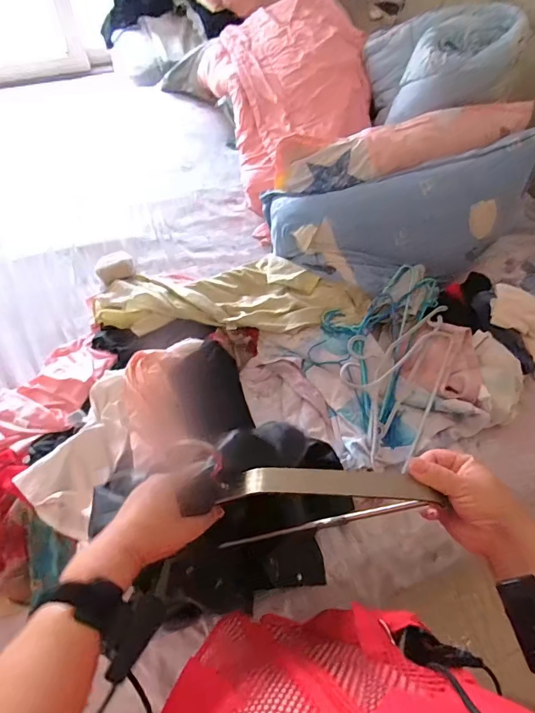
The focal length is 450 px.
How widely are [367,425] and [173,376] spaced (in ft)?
1.491

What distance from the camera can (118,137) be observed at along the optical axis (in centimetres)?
170.3

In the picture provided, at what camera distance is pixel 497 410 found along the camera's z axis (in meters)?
1.053

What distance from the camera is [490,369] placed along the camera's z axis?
106.8 cm

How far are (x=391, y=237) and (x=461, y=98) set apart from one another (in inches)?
16.90

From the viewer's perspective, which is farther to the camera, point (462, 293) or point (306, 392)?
point (462, 293)

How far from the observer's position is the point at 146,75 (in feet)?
6.763

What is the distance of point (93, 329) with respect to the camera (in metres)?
1.133

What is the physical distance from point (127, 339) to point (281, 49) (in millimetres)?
1098

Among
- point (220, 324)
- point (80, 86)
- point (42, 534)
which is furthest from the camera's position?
point (80, 86)

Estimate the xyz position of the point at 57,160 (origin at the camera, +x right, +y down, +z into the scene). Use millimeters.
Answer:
(-728, -680, 1608)

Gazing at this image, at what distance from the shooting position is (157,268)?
1.256 meters

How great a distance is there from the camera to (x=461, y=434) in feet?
3.458

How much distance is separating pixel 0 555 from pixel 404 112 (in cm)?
141.7

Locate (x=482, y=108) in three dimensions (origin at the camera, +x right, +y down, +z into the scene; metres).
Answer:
(0.609, -0.698, 1.279)

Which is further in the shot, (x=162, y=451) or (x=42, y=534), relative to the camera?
(x=162, y=451)

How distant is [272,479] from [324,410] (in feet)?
1.854

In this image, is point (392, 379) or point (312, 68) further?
point (312, 68)

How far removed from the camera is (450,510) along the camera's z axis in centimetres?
44.6

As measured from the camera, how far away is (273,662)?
399mm

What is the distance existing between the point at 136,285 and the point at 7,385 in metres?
0.382

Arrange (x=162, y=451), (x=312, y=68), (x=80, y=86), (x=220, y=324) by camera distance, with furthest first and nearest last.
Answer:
(x=80, y=86), (x=312, y=68), (x=220, y=324), (x=162, y=451)

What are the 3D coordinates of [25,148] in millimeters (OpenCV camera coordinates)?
(-849, -728, 1629)
